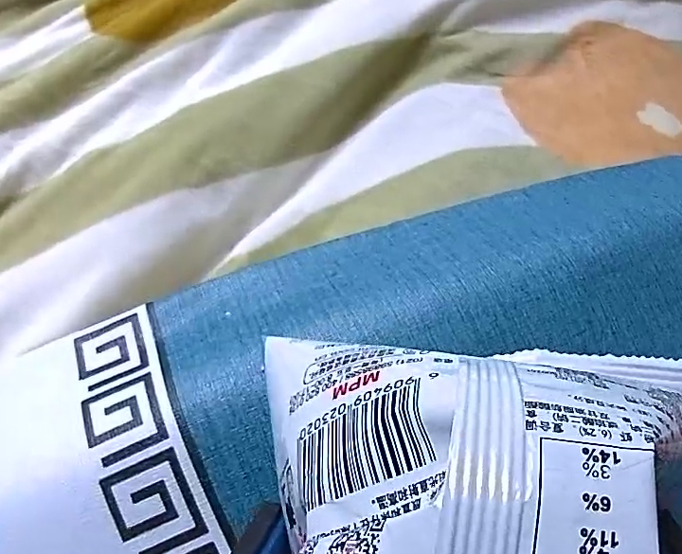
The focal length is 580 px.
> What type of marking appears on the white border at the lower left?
The white border bears a dark, angular Greek key design of squared spirals.
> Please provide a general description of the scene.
A white plastic package with printed text and a barcode lies upside down at the lower right of the view. It rests on a blue surface with a decorated white border. Beyond that surface is a wrinkled fabric in green, white, orange and mustard tones.
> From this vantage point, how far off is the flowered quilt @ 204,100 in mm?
The range from the camera to the flowered quilt @ 204,100 is 378 millimeters.
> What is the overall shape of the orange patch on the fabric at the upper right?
The orange patch is roughly round.
